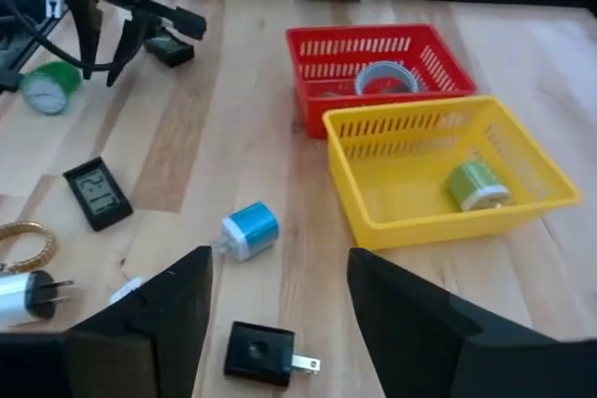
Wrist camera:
Someone wants to drag the white plug to the black plug block at (263,354). Do they drag it right or left in the picture?
a. right
b. left

a

Is the gap between the gripper fingertips and the blue-and-white charger at most 65 mm, measured in a straight line?
a. No
b. Yes

a

From the blue-and-white charger, is the white plug down or up in the frame?
a. up
b. down

b

Vertical direction only, in the image: which way is the blue-and-white charger from the black plug block at (263,354), up or down?
a. down
b. up

b

